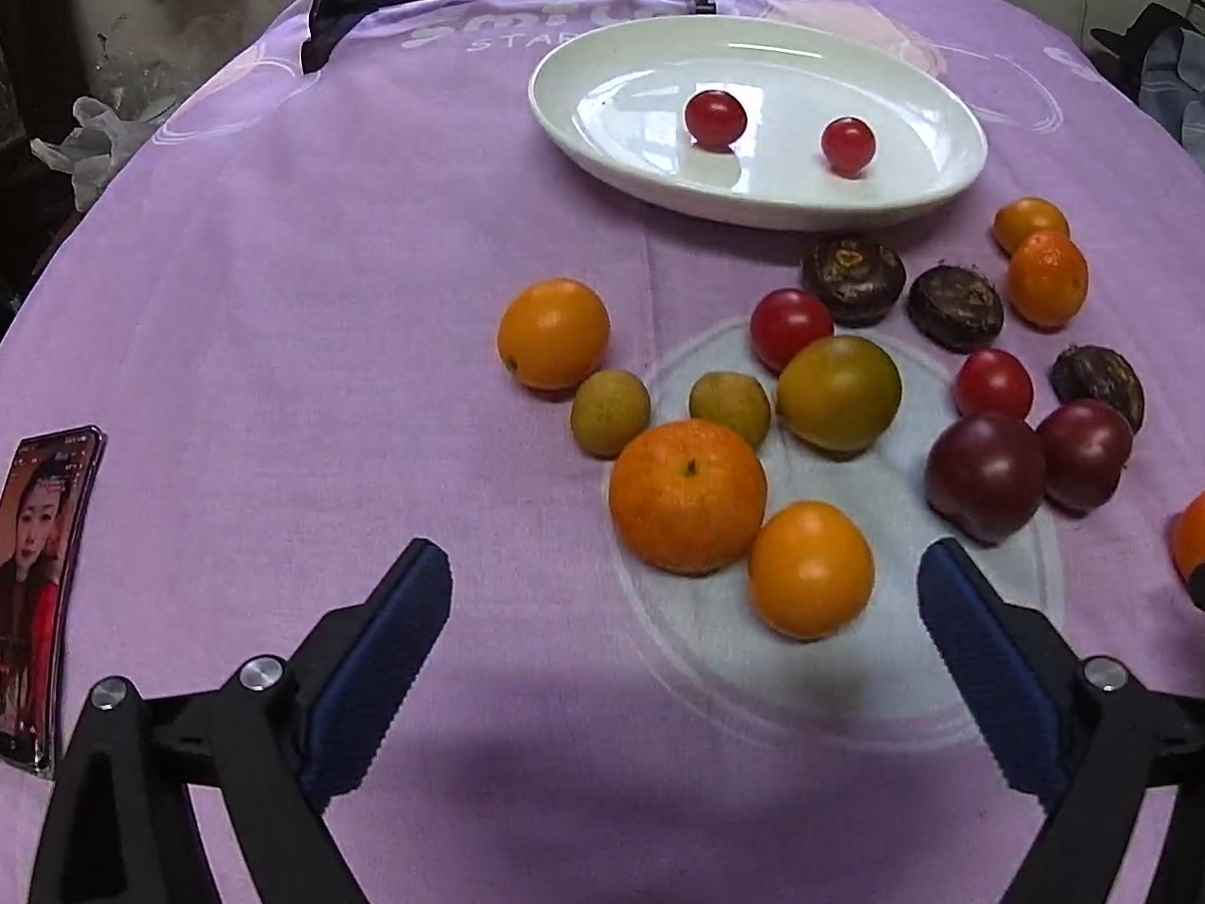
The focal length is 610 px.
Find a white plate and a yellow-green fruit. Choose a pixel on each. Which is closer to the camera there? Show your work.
White plate: pixel (611, 96), depth ≈ 34.3 cm
Yellow-green fruit: pixel (733, 402), depth ≈ 19.1 cm
Depths: 19.1 < 34.3
Answer: yellow-green fruit
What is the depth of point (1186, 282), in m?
0.280
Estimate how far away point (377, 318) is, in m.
0.231
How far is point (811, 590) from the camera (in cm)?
14.8
